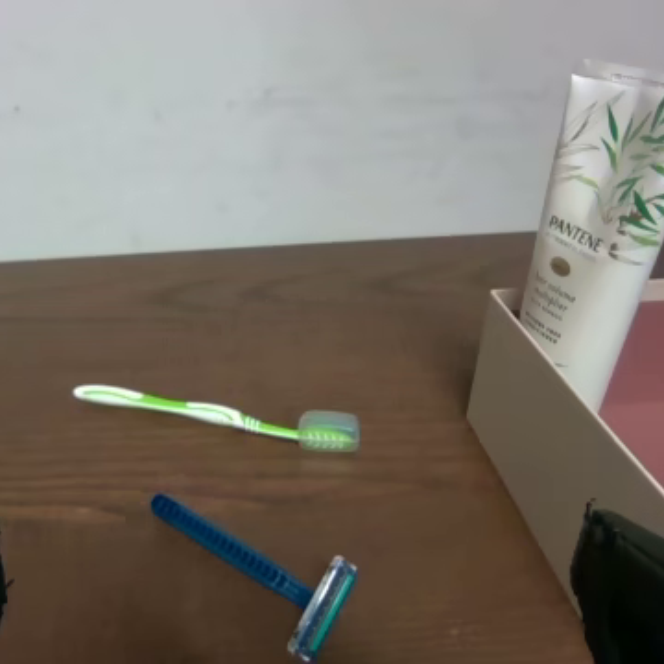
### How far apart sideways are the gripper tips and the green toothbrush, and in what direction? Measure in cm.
Right by 3.1 centimeters.

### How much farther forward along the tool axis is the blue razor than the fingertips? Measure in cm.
11.0 centimeters.

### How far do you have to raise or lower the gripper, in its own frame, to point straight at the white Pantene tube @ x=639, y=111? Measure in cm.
Up by 4.6 centimeters.

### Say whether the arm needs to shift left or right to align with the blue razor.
Right.

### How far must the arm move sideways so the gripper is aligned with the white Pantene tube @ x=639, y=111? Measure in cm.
Right by 15.5 centimeters.

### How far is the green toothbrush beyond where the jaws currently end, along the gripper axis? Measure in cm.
22.3 centimeters.

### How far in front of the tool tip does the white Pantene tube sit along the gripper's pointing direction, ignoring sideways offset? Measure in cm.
20.0 centimeters.

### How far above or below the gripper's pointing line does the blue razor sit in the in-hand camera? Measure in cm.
Down by 14.6 centimeters.

